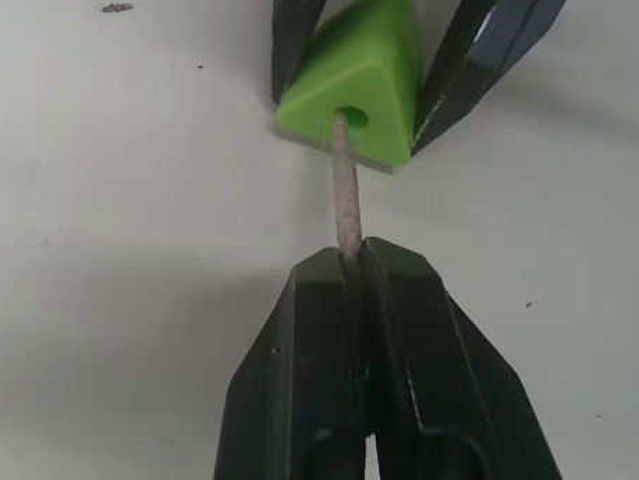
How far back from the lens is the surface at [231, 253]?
Approximately 4.8 inches.
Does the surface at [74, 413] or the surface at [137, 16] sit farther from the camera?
The surface at [137, 16].
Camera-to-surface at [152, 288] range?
Approximately 4.6 inches.
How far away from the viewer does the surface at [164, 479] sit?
Approximately 4.2 inches.
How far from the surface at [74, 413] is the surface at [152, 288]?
Approximately 1.1 inches.
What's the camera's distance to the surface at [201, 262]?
Approximately 4.7 inches.
